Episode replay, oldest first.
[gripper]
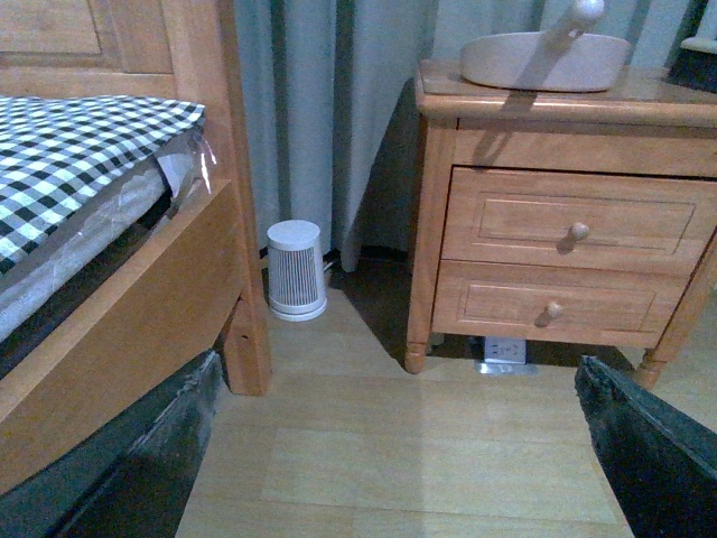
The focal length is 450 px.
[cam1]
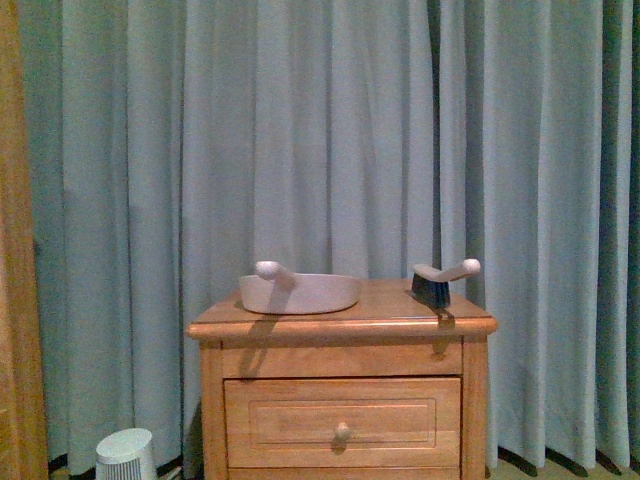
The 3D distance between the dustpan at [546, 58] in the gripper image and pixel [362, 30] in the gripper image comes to 15 in.
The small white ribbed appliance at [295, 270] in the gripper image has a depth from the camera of 36 in.
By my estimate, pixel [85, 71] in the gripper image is 19 in from the camera.
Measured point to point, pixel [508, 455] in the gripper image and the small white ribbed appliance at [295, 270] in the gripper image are 20 in apart.
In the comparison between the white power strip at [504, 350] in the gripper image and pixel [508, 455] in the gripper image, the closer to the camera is pixel [508, 455] in the gripper image.
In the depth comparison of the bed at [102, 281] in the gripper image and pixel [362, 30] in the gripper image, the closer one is the bed at [102, 281] in the gripper image.
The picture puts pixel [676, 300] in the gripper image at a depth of 27 in.
